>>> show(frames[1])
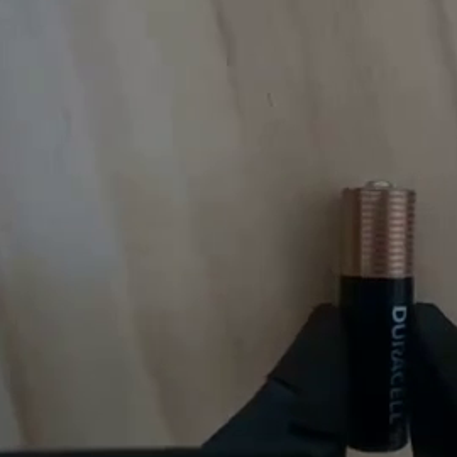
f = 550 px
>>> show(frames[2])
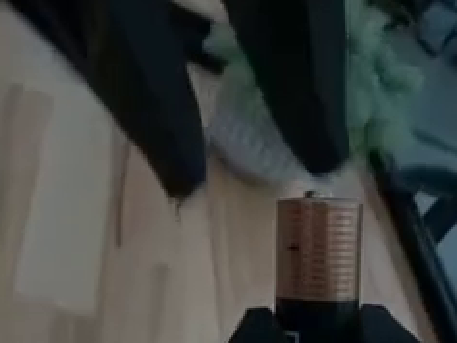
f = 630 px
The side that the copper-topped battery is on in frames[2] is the right.
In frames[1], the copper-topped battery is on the right.
